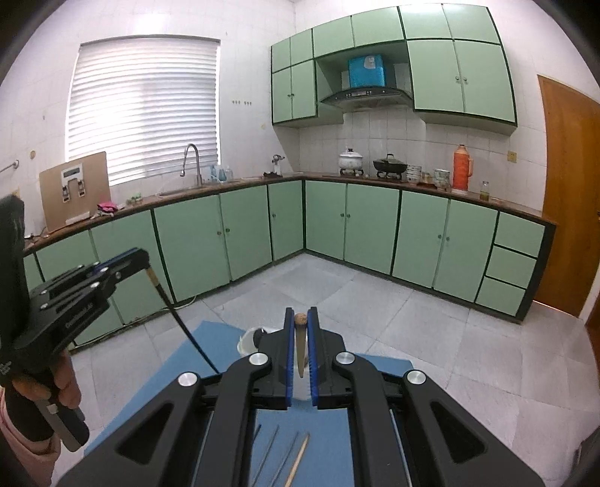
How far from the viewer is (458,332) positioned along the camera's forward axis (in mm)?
1176

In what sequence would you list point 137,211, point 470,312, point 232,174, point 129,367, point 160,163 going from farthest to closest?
point 232,174 > point 160,163 > point 470,312 > point 137,211 > point 129,367

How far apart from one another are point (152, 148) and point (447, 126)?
257.0 centimetres

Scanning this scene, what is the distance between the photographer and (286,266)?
216.1 cm

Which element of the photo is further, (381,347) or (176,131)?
(176,131)

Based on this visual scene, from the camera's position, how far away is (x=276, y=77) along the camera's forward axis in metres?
2.010

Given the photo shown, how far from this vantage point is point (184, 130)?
5.416ft

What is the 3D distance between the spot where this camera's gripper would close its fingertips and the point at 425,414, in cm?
9.0

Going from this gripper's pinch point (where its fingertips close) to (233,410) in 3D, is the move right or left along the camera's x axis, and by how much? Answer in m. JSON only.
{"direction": "left", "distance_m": 0.020}

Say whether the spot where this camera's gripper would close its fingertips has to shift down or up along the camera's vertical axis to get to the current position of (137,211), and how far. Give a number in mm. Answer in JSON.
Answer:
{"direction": "up", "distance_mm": 306}

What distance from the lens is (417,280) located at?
165.4 cm

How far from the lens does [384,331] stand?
1292 millimetres

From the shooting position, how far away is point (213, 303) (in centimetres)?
160.6

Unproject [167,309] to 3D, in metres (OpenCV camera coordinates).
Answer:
(-0.982, 0.405, 1.463)

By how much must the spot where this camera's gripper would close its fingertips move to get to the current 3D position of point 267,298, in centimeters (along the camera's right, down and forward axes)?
(-24.1, 28.5, 154.0)

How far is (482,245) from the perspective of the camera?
3.925 feet

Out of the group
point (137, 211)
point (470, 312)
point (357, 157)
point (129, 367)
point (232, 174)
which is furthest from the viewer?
point (232, 174)

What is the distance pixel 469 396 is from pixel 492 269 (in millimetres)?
896

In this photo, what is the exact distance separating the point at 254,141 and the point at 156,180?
111.2 centimetres

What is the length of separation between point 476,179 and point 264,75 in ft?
8.010

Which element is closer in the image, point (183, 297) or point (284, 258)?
point (183, 297)

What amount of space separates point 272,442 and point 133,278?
1389mm

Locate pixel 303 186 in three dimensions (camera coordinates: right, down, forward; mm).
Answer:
(38, -666, 2161)

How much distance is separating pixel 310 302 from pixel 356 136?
177.6 centimetres

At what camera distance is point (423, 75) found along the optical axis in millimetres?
1110

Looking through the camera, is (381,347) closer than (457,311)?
Yes

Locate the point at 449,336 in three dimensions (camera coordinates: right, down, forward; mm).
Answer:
(938, 516, 1162)
